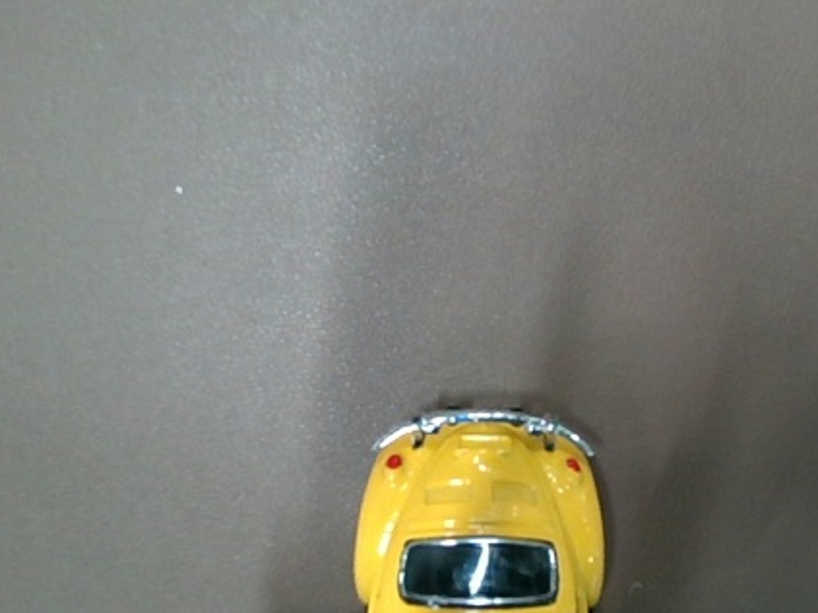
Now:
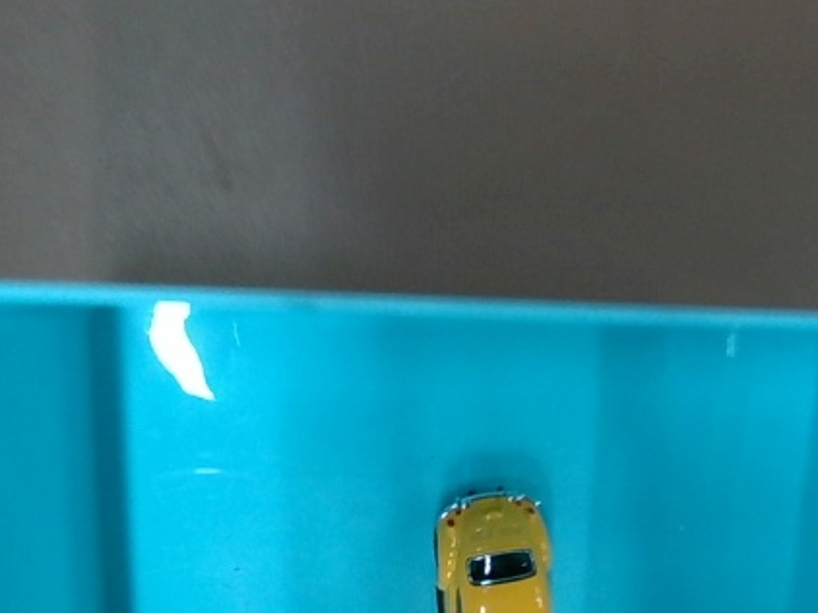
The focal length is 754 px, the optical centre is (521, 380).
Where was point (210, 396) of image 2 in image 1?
out of view
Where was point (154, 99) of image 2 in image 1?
out of view
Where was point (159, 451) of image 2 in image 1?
out of view
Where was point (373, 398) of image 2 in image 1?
out of view
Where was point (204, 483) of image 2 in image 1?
out of view
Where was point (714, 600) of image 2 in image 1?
out of view
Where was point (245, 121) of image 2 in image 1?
out of view
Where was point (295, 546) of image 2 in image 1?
out of view
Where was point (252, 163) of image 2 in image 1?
out of view
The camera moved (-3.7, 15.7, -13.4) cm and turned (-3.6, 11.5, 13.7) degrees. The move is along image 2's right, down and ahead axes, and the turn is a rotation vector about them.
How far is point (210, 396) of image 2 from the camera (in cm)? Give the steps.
Same point in image 1: out of view, so can't triangulate
Depth ≈ 27.5 cm
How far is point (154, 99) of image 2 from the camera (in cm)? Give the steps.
Same point in image 1: out of view, so can't triangulate
Depth ≈ 25.6 cm
